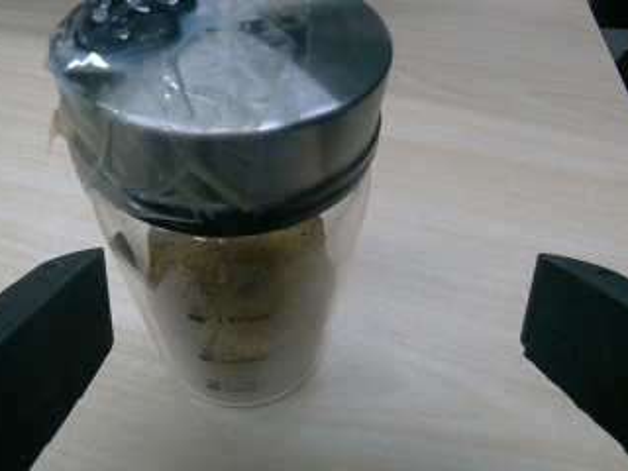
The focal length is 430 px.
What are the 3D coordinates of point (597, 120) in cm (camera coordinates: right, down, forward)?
(12.8, -5.2, 20.4)

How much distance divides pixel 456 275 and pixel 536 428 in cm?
4.9

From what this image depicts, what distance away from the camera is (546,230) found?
0.531 feet

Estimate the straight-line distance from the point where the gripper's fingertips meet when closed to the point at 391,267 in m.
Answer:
0.045

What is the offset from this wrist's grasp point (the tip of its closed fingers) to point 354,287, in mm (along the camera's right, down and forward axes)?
(14, 11, 29)

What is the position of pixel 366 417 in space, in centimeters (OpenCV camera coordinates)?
(1.4, 4.9, 11.7)

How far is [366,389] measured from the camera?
12.2 cm

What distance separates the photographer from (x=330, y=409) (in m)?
0.118

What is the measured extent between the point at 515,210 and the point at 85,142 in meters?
0.156

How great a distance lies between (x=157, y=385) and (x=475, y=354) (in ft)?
0.307

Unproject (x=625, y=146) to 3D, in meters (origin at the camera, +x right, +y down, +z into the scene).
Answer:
(0.132, -0.038, 0.193)

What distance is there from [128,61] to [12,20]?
268mm

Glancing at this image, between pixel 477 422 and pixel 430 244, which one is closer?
pixel 477 422

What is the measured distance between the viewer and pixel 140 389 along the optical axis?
11.7cm

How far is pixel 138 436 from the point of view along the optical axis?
11.0 cm

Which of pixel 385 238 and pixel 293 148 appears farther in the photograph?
pixel 385 238

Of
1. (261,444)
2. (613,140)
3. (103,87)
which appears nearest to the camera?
(103,87)

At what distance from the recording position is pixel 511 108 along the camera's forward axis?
0.206m

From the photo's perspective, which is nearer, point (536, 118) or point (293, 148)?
point (293, 148)

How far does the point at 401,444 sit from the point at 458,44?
0.693 feet

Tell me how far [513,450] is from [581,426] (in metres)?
0.022

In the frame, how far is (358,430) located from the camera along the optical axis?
115mm

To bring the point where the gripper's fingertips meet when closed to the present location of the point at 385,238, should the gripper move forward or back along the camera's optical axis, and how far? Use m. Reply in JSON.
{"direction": "forward", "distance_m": 0.043}

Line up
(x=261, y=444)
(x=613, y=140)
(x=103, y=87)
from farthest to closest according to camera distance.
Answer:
(x=613, y=140), (x=261, y=444), (x=103, y=87)

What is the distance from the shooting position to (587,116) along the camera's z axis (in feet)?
0.671

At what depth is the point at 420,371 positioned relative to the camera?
12.7 cm

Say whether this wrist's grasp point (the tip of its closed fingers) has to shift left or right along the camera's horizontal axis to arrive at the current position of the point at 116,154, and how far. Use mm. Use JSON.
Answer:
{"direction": "left", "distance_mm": 21}
